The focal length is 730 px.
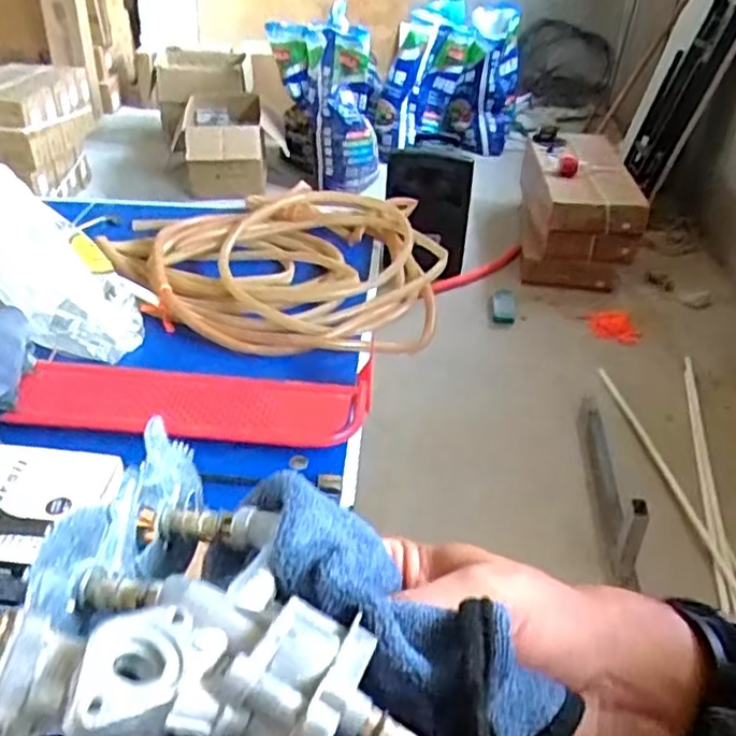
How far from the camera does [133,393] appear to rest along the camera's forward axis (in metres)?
1.15

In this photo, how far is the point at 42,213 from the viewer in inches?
58.18

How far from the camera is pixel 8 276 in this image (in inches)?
51.58

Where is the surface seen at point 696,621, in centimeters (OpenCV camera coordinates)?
(13.3, 10.3, 29.7)

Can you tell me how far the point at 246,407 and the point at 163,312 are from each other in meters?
0.44

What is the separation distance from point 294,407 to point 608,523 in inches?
51.32

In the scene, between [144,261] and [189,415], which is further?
[144,261]

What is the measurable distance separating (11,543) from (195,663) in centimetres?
77.1

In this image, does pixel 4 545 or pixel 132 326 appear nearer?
pixel 4 545

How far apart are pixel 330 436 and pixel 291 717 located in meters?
0.96

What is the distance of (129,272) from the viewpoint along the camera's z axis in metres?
1.61

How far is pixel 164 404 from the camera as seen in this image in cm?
114.8

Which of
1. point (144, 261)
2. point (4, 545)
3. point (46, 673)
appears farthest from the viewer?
point (144, 261)

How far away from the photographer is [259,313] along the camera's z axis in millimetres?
1438

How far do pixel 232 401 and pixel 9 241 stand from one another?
561 millimetres

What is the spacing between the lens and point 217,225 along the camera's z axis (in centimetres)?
174.9

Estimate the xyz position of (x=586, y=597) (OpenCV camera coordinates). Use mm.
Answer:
(81, 85, 271)

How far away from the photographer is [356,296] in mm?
1551

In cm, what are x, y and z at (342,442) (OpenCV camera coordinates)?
(-3.9, 11.3, 111.9)

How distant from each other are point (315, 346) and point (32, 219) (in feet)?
2.02

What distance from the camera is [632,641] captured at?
27.0 cm

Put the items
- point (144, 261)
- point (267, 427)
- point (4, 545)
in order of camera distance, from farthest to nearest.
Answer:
point (144, 261) → point (267, 427) → point (4, 545)

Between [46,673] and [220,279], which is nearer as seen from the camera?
[46,673]
